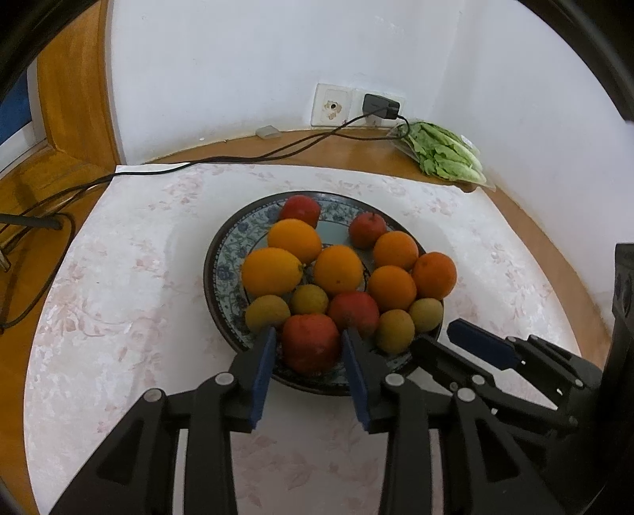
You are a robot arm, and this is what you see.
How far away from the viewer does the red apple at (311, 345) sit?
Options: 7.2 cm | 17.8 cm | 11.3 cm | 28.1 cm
11.3 cm
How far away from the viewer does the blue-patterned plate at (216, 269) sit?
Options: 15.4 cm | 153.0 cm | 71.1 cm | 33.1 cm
15.4 cm
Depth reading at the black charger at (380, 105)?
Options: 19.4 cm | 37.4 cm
37.4 cm
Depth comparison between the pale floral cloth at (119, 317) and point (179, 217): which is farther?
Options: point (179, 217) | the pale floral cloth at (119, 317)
point (179, 217)
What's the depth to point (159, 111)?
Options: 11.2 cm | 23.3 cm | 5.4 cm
23.3 cm
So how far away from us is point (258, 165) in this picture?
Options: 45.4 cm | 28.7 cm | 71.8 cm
28.7 cm
